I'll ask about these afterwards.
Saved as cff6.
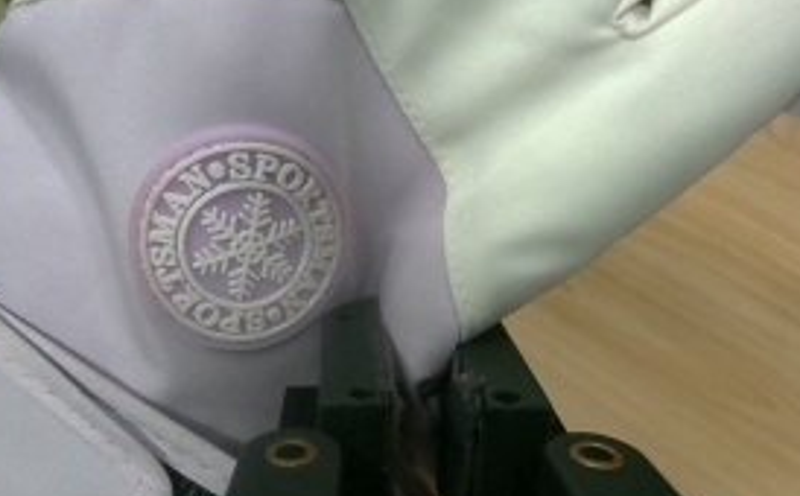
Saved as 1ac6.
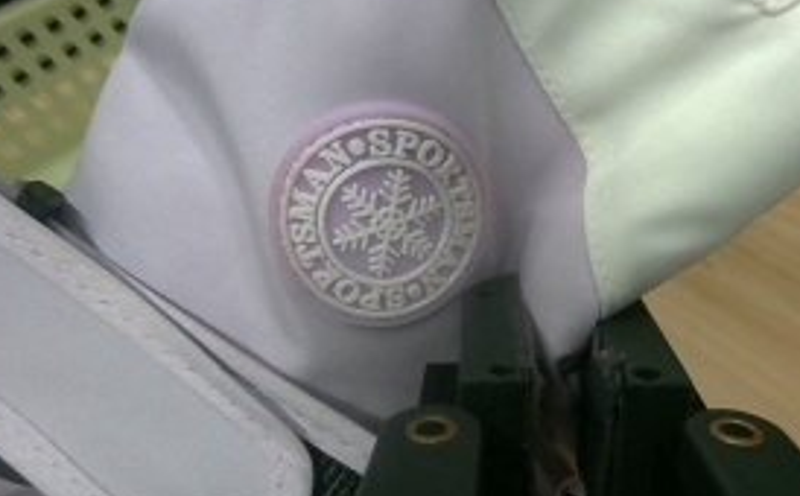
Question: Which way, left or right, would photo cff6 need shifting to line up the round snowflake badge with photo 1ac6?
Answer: Right.

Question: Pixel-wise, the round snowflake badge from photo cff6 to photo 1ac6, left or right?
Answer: Right.

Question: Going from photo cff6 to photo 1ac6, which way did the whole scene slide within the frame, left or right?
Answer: Right.

